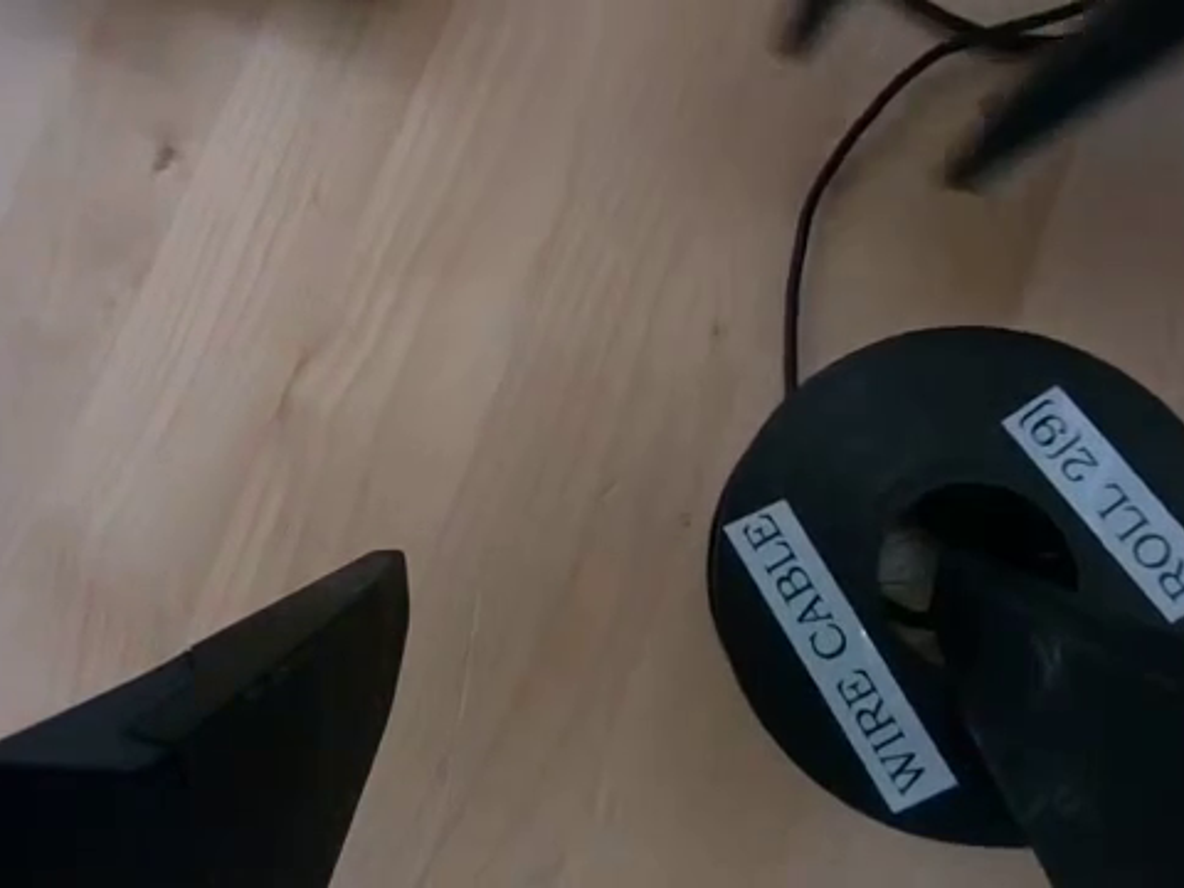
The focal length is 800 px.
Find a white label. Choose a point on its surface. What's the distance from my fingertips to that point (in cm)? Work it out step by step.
Where the fingertips would meet: pixel (668, 590), depth ≈ 11.0 cm
White label: pixel (911, 773), depth ≈ 10.0 cm
Ahead = object depth − fingertip depth = 10.0 − 11.0 = -1.0 cm
Right of the fingertips ≈ 3.0 cm
Down from the fingertips ≈ 2.2 cm
Total distance = √(ahead² + right² + down²) = √((-1.0)² + 3.0² + 2.2²) = 3.9 cm
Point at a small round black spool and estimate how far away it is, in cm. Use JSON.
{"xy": [881, 452], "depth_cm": 10.9}
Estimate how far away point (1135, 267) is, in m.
0.14
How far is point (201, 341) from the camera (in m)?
0.17
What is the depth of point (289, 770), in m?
0.08
